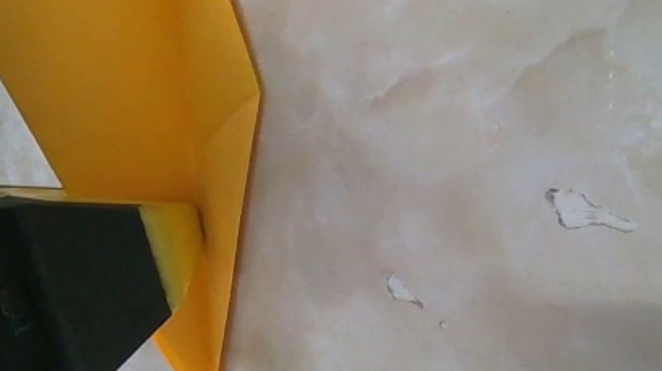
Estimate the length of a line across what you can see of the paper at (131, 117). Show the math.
Actual span ~ 6.8 cm
Edges: (53, 163), (247, 51)
Span in pixels = sqrt((247 - 53)**2 + (163 - 51)**2) = 224 px
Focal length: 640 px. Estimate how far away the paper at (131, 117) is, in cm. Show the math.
Distance from the camera = focal length * actual span / span in pixels = 640 * 6.8 / 224 = 19.4 cm
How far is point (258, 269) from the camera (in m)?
0.203
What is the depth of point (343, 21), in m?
0.151
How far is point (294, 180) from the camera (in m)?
0.179
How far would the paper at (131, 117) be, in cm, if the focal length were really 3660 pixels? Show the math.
Distance from the camera = focal length * actual span / span in pixels = 3660 * 6.8 / 224 = 111.1 cm
